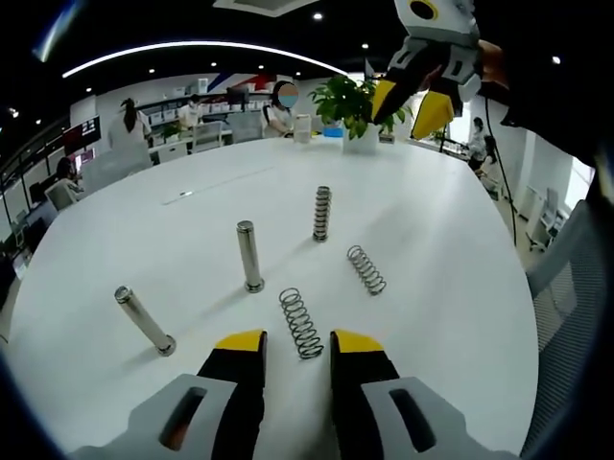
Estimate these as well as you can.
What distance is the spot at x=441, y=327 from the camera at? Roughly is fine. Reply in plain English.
The camera sees the spot at x=441, y=327 at a depth of 5 in.
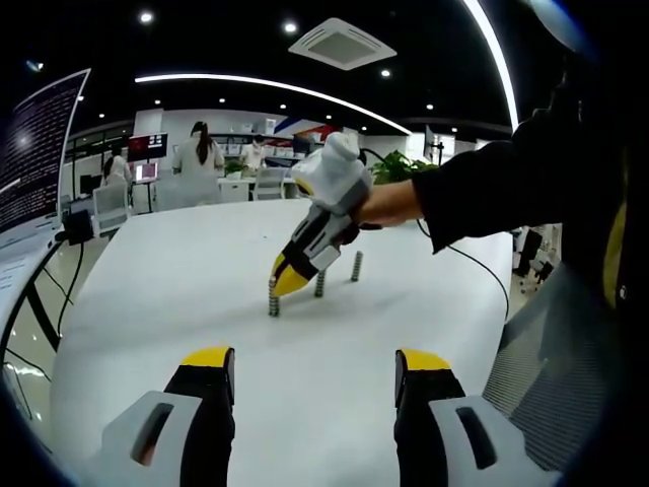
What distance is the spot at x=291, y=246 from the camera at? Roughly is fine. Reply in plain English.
The camera sees the spot at x=291, y=246 at a depth of 11 in.
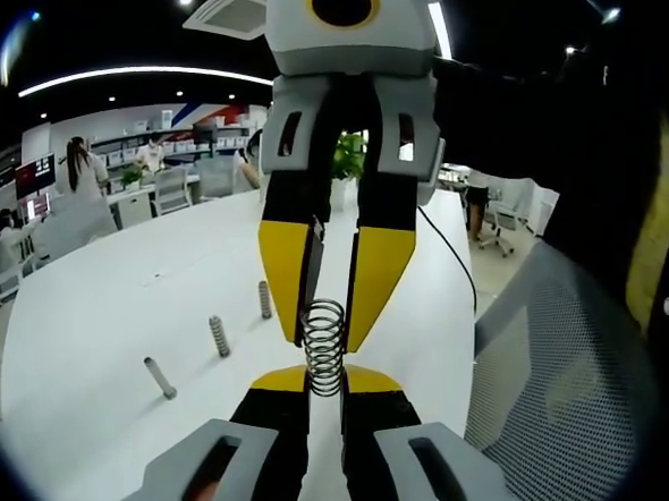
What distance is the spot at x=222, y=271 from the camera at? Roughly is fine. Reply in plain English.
The camera sees the spot at x=222, y=271 at a depth of 18 in.
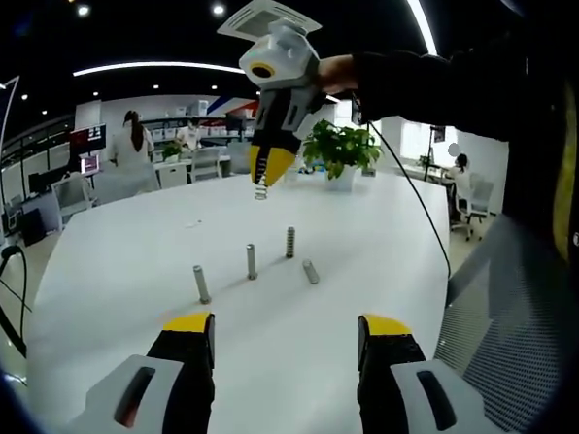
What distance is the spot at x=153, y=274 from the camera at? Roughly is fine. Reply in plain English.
The camera sees the spot at x=153, y=274 at a depth of 12 in.
